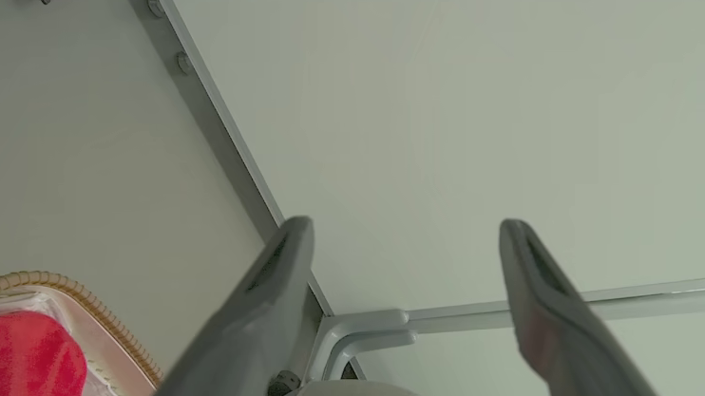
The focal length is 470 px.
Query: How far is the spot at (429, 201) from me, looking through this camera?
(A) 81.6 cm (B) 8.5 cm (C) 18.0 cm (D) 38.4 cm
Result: A
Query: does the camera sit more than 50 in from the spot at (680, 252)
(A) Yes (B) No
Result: B
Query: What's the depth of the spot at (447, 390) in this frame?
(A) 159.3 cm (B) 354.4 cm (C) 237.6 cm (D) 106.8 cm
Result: D
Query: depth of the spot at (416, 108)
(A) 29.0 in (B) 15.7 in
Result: A
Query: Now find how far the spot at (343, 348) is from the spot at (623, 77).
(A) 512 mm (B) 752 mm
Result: B
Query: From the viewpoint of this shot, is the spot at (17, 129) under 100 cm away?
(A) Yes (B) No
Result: A
